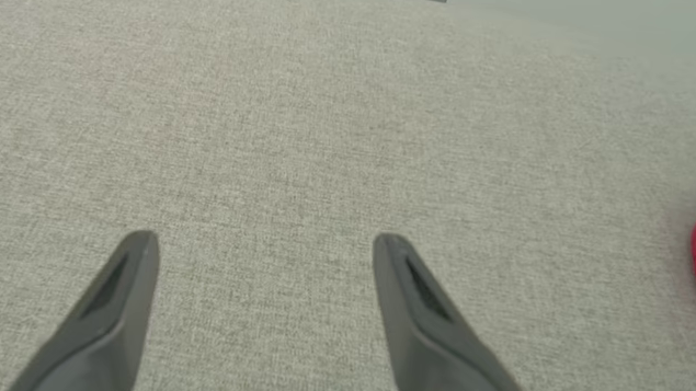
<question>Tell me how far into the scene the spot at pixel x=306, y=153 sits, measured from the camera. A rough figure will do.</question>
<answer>233 mm</answer>
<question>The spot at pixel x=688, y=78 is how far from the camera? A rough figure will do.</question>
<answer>391 mm</answer>
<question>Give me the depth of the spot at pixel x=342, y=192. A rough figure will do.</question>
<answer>221 mm</answer>
